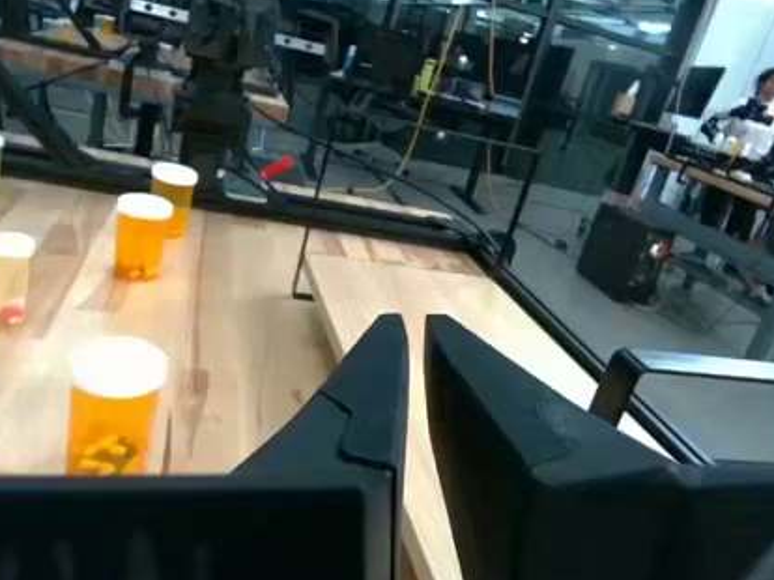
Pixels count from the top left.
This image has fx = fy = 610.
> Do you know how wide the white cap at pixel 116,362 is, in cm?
roughly 4.4 cm
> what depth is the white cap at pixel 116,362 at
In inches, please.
11.7 in from the camera.
